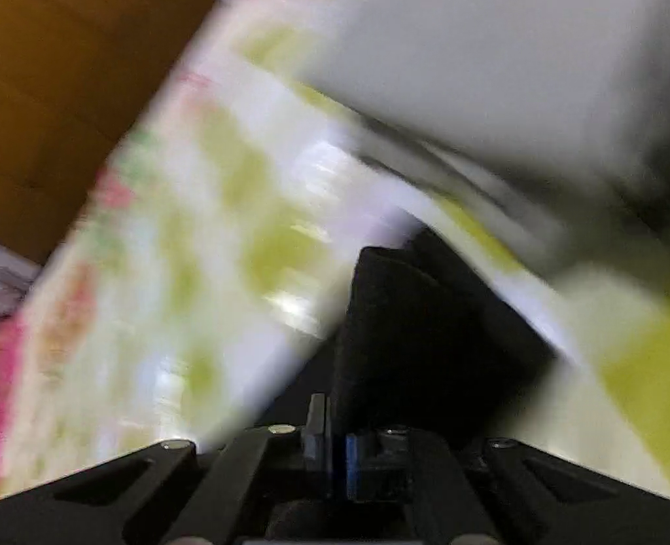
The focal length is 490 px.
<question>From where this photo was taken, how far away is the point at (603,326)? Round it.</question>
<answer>14cm</answer>
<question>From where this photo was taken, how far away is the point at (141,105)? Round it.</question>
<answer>210cm</answer>
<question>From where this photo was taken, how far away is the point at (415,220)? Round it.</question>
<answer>23cm</answer>
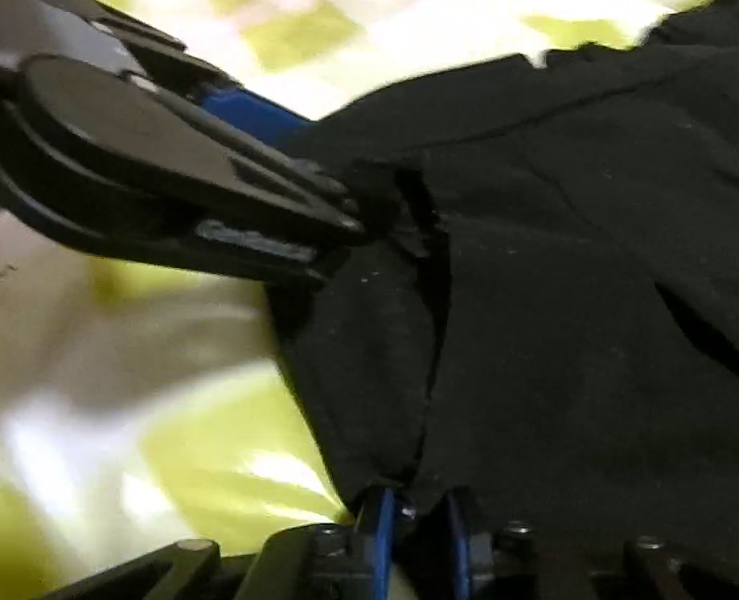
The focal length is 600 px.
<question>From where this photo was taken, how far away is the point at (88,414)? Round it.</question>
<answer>16cm</answer>
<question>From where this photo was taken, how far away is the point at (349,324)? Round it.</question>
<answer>17cm</answer>
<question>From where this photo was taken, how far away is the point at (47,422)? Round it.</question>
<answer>16cm</answer>
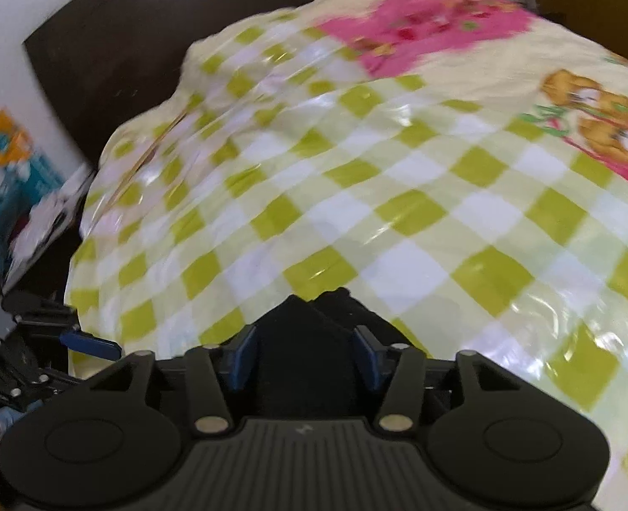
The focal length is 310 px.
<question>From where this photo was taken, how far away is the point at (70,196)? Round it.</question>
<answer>74cm</answer>
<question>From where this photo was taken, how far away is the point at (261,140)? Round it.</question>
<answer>48cm</answer>
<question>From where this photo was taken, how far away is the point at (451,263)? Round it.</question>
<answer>25cm</answer>
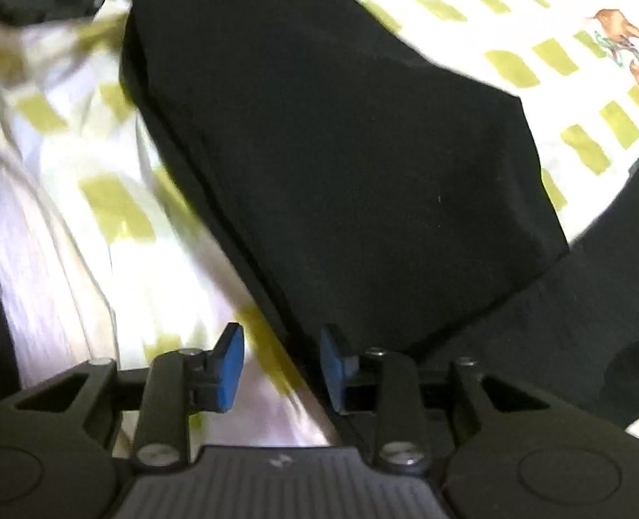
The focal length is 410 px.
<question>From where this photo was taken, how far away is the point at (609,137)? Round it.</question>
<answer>35cm</answer>
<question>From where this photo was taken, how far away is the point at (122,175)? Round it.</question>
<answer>24cm</answer>
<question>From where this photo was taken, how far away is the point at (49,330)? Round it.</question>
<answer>18cm</answer>
